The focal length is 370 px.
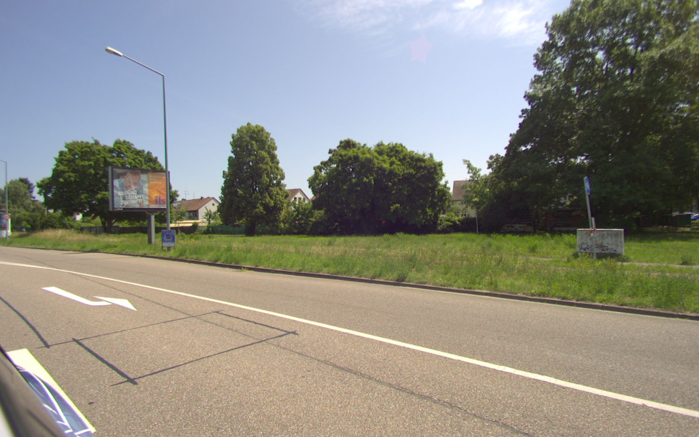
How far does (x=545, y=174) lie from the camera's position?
2947 cm

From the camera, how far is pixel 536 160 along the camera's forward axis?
32371mm

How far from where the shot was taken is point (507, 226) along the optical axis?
4345cm

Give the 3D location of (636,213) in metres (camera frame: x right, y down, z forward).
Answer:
(24.59, -0.42, 31.86)

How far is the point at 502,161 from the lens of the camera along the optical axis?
33.5 metres

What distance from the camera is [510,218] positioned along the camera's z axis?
43.6m

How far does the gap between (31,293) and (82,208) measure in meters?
52.8

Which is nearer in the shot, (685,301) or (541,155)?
(685,301)

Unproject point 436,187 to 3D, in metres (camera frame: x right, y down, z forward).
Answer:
(8.92, -3.06, 37.76)

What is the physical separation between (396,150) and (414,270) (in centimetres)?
2845

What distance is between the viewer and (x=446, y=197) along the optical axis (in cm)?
3890

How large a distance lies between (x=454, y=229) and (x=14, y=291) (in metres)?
43.1

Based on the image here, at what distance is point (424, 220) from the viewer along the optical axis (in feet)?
122

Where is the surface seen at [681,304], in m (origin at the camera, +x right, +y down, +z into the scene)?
(5.46, 1.37, 6.12)

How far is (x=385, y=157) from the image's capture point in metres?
38.6

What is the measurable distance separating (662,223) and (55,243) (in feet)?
216

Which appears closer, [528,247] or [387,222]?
[528,247]

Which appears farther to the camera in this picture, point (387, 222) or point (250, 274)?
point (387, 222)

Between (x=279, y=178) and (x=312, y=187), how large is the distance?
11.6 meters

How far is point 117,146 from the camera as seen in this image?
56949 mm

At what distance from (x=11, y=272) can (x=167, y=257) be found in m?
5.61

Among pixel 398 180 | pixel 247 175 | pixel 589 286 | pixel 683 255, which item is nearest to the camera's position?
pixel 589 286

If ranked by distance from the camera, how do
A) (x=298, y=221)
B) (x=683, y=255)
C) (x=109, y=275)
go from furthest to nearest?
(x=298, y=221)
(x=683, y=255)
(x=109, y=275)
